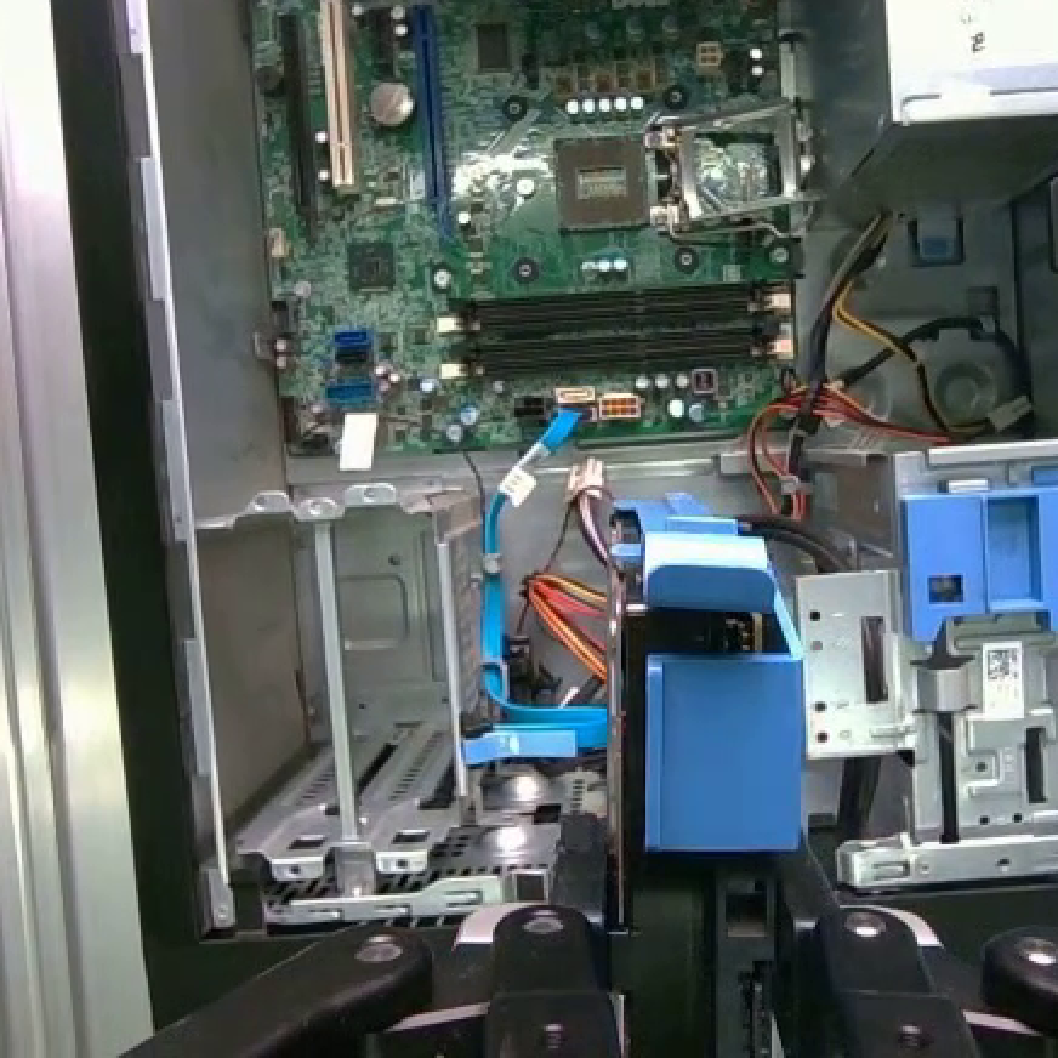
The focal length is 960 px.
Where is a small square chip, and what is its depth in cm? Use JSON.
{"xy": [603, 173], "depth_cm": 44.0}
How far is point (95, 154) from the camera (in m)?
0.289
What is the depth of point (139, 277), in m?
0.292
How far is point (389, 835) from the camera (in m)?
0.326
